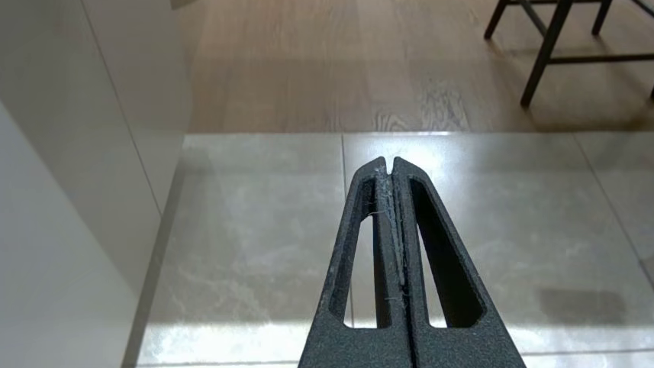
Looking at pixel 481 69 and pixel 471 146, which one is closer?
pixel 471 146

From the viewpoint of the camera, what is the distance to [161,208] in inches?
37.57

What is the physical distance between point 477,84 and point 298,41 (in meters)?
0.585

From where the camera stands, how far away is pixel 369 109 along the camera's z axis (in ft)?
4.506

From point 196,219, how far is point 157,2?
0.438 m

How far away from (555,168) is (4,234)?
3.743 ft

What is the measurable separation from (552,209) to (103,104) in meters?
0.933

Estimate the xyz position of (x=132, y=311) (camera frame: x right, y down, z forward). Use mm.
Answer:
(-309, 203, 795)

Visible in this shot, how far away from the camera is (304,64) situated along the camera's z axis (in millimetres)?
1533

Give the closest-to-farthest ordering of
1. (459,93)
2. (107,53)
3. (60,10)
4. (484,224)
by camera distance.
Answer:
(60,10), (107,53), (484,224), (459,93)

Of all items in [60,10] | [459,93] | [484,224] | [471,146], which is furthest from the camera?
[459,93]

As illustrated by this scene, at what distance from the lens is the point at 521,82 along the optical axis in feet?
4.863

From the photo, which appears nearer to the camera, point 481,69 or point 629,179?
point 629,179

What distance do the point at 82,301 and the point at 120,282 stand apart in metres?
0.115

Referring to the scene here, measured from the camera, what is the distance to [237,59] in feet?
5.090

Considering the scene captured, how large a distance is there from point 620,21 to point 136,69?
1.710m

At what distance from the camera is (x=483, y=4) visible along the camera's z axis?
1.852 m

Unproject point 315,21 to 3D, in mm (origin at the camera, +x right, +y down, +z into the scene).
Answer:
(-37, -557, 1736)

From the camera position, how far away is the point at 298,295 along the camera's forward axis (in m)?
0.950

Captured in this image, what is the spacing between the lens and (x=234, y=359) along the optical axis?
862 mm

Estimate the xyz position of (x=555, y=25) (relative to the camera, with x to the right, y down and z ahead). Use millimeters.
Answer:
(575, -397, 1233)

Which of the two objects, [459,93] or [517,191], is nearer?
[517,191]

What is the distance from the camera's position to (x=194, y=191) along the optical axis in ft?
3.769
